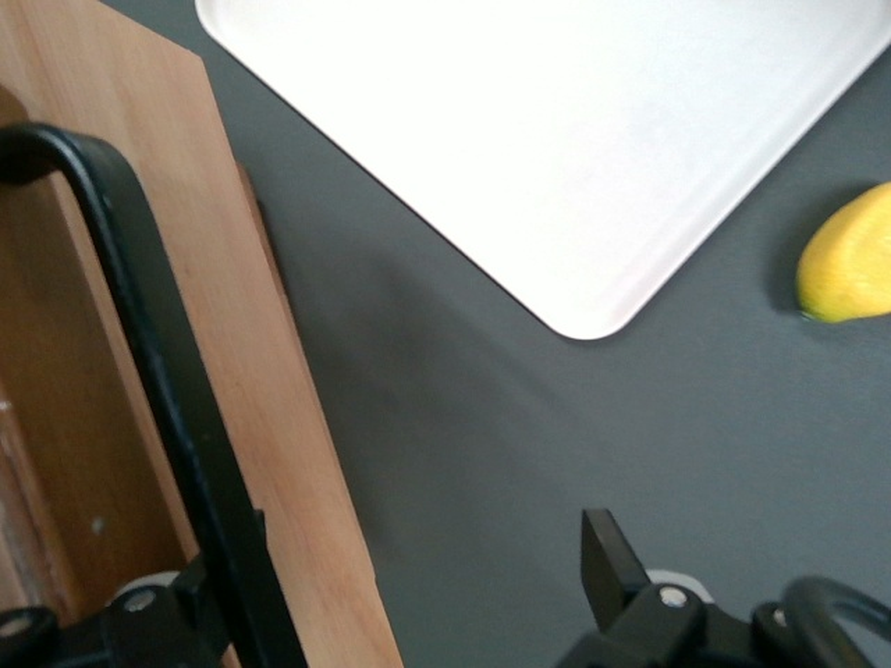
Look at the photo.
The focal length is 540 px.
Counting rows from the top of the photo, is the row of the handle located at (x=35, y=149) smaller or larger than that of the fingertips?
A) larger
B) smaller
B
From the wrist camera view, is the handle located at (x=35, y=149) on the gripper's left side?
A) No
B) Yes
B
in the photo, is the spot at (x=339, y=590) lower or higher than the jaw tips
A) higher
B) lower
B
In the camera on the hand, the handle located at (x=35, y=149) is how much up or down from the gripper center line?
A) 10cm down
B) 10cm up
B
